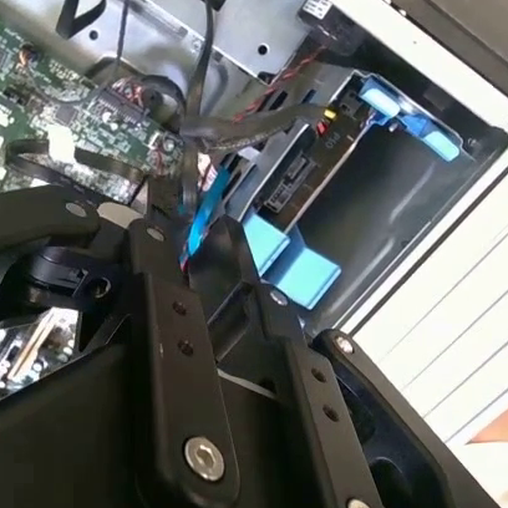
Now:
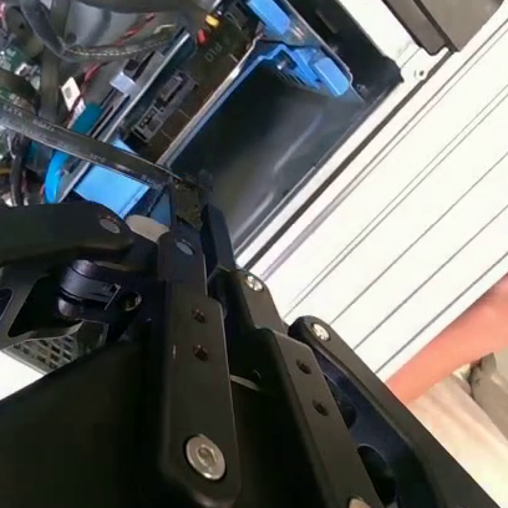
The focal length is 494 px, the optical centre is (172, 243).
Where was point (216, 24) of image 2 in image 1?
[333, 116]
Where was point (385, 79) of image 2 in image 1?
[494, 142]
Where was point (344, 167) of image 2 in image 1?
[459, 222]
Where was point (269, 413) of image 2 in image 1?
on the gripper
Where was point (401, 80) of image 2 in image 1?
out of view
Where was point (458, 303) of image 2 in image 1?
out of view
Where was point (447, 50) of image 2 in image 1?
out of view
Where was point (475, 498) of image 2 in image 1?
on the gripper
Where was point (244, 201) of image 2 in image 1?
[365, 247]
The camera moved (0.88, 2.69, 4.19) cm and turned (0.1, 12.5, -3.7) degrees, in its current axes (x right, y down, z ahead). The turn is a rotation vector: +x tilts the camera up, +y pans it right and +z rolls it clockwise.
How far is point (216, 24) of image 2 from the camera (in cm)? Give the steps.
Match in image 1: (333, 116)
Lens distortion: small
Without the rotation = (333, 116) rotated by (-0.1, -12.5, 3.7) degrees = (227, 130)
Disparity in y = 130 - 24 = 106 px
Pixels from centre = 130 - 243 = -113 px
Depth = (focal length × move down - pixels from centre × move ahead) / disparity = (494 × 2.69 - (-113) × 4.19) / 106 = (1328.86 - (-473.47)) / 106 = 1802.33 / 106 = 17.0 cm
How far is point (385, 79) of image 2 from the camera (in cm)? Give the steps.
Match in image 1: (494, 142)
Lens distortion: small
Without the rotation = (494, 142) rotated by (-0.1, -12.5, 3.7) degrees = (363, 169)
Disparity in y = 169 - 79 = 90 px
Pixels from centre = 169 - 243 = -74 px
Depth = (focal length × move down - pixels from centre × move ahead) / disparity = (494 × 2.69 - (-74) × 4.19) / 90 = (1328.86 - (-310.06)) / 90 = 1638.92 / 90 = 18.2 cm
